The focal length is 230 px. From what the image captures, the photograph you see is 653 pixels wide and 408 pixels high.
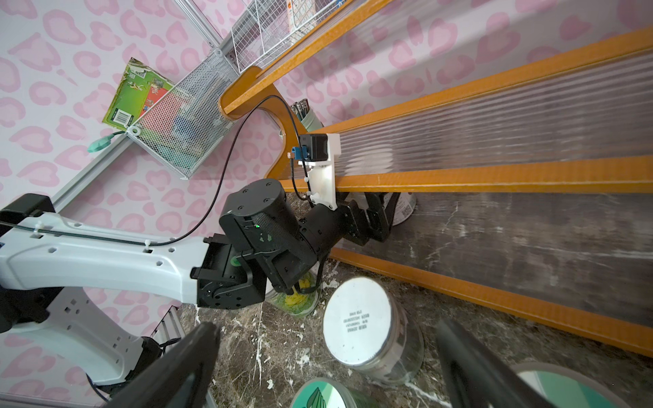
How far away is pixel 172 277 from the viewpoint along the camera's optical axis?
0.258 metres

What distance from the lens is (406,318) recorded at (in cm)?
27.1

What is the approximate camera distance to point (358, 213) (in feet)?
1.004

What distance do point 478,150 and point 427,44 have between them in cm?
38.5

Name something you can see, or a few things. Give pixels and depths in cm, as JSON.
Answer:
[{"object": "shelved jar", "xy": [404, 209], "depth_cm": 40.8}]

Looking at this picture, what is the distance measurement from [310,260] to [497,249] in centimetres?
24.1

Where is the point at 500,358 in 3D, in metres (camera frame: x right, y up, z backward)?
(0.184, -0.149, -0.237)

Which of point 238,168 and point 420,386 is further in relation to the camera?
point 238,168

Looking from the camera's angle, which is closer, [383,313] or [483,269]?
[383,313]

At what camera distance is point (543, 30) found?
1.266 ft

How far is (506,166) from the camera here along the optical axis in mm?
178

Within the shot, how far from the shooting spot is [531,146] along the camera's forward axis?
0.599 ft

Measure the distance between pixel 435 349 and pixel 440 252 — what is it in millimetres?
121

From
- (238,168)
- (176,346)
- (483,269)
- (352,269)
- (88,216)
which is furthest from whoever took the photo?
(238,168)

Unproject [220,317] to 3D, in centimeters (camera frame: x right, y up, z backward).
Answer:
(-25.4, -25.9, -56.2)

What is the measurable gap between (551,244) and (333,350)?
275 millimetres

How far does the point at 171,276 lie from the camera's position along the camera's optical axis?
0.844ft

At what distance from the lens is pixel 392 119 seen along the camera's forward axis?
1.066 ft
